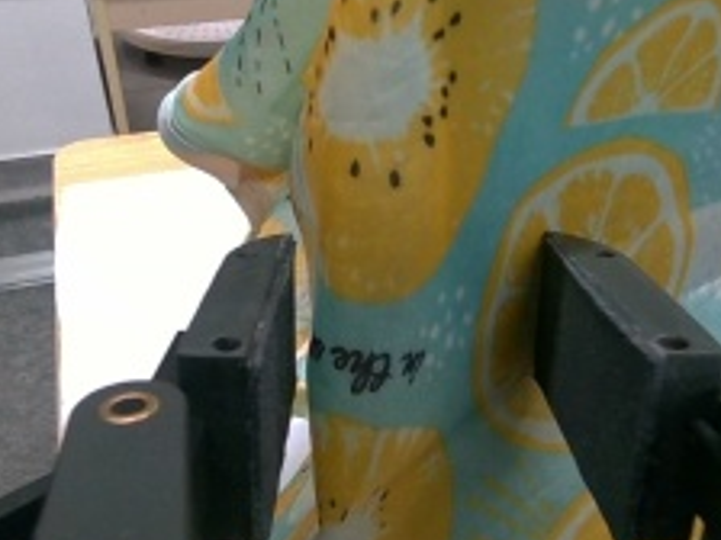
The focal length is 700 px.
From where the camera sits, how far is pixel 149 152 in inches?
21.12

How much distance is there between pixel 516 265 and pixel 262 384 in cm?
4.2

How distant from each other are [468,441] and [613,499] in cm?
3.7

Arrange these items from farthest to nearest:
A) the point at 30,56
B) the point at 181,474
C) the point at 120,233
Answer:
1. the point at 30,56
2. the point at 120,233
3. the point at 181,474

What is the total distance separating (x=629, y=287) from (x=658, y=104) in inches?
2.18

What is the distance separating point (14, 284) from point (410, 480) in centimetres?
133.5

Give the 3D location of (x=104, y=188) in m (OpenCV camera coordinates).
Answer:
(-0.173, -0.056, 0.467)

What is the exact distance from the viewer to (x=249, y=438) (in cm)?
7.9

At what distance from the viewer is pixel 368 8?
0.10m

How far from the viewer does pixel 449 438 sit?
0.11m

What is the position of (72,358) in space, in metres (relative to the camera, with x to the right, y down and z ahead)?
(-0.144, 0.044, 0.347)

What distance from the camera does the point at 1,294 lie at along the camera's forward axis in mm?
1278

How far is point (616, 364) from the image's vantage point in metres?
0.08

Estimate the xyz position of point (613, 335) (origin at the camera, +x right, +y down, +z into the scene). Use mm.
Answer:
(28, 7, 79)

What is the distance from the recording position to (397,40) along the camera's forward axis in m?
0.10

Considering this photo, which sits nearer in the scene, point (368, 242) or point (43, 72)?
point (368, 242)

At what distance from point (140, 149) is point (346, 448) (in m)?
0.47

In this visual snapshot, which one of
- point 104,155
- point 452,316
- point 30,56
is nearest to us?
point 452,316

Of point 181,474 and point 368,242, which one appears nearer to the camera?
point 181,474

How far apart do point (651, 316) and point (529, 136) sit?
4.5cm

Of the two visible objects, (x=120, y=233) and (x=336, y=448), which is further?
(x=120, y=233)

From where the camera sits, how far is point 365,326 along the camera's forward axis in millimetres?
112

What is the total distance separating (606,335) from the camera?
80mm
